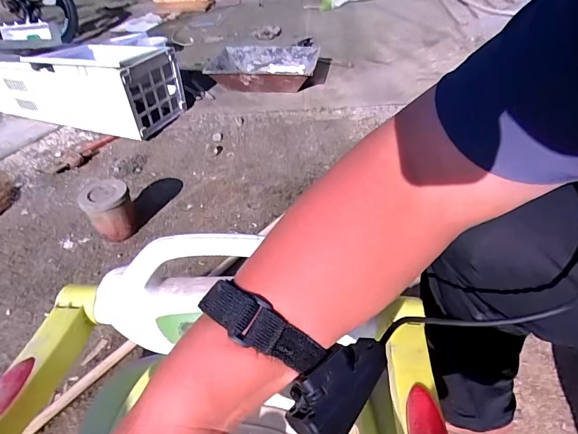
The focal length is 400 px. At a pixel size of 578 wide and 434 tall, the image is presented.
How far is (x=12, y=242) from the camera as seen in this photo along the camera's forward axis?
1.083 metres

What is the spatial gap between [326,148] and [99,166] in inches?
31.74

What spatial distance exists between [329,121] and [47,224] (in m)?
0.989

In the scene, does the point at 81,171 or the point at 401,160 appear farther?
the point at 81,171

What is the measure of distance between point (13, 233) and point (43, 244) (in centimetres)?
11.9

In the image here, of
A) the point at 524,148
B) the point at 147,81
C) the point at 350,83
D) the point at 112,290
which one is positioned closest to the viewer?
the point at 524,148

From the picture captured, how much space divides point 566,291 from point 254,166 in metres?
1.076

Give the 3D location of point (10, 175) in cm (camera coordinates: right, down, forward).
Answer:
(-93.2, -13.8, 132.8)

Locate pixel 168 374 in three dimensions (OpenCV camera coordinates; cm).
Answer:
(-6.5, 8.4, 21.3)

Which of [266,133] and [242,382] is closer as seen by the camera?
[242,382]

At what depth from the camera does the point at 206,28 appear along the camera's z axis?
241.0cm

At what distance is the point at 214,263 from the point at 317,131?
0.708 m

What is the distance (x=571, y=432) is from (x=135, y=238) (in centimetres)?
103.5

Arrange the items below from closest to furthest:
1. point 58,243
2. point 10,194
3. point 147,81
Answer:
point 58,243, point 10,194, point 147,81

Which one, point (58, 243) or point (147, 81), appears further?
point (147, 81)

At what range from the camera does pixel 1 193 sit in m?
1.243

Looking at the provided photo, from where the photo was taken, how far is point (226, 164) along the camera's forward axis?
1318mm

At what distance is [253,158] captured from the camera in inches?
53.64

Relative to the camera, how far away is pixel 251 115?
4.985ft

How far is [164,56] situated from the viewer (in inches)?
55.10

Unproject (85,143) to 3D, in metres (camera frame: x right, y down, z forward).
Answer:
(-0.756, -0.274, 1.477)

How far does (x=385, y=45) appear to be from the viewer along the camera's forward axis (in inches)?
76.12

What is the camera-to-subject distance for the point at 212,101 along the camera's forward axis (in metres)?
1.630
